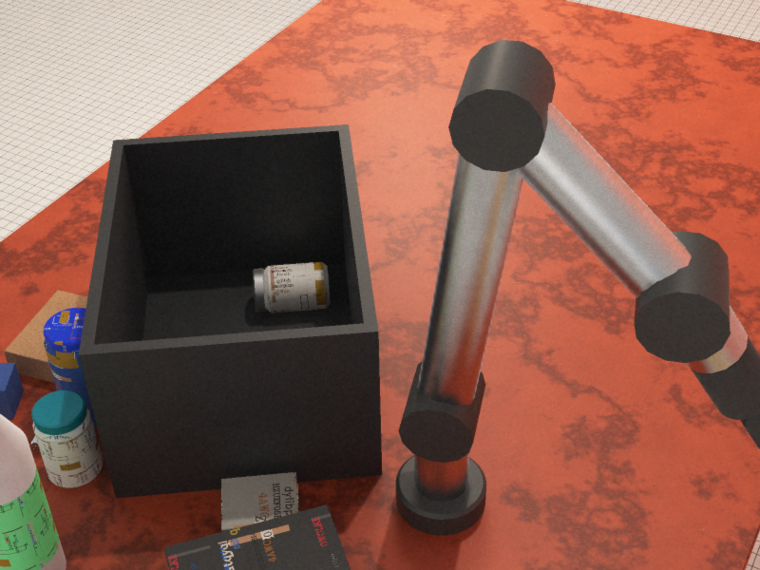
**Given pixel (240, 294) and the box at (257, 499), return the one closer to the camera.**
The box at (257, 499)

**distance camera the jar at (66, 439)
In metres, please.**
1.21 m

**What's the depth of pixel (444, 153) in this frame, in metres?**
1.78 m

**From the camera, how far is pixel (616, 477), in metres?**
1.26 m

